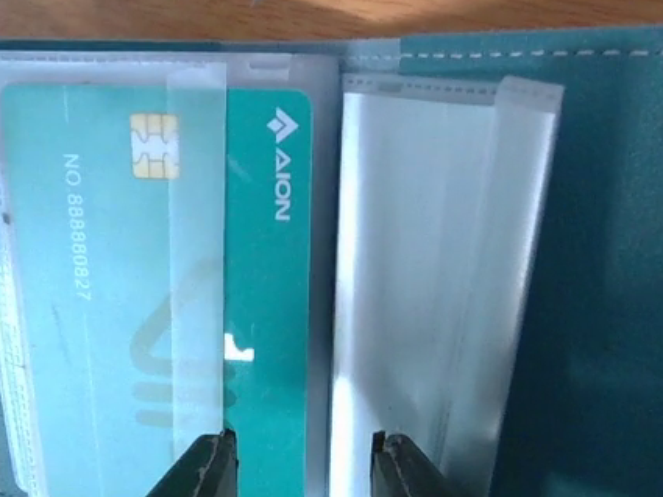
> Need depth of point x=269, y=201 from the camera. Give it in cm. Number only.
10.2
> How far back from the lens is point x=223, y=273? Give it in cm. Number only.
10.6
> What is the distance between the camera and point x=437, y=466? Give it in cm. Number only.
8.6
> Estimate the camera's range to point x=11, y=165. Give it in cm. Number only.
10.7
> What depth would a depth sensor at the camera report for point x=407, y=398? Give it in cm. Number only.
9.2
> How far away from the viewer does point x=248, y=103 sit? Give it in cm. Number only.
9.8
